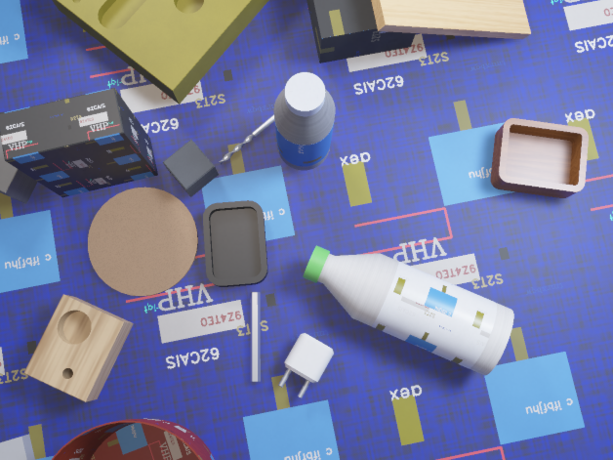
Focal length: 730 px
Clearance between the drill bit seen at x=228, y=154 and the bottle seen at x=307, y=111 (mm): 10
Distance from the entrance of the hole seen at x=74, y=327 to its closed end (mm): 16
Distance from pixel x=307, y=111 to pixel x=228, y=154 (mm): 154
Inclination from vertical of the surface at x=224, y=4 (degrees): 90
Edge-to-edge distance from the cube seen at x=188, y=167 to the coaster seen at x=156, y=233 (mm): 9
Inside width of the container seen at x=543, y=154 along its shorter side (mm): 48
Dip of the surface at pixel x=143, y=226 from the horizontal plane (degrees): 0
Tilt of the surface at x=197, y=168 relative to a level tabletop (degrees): 0
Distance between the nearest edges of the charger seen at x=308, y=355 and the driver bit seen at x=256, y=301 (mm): 18
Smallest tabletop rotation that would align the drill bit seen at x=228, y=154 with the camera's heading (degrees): 45
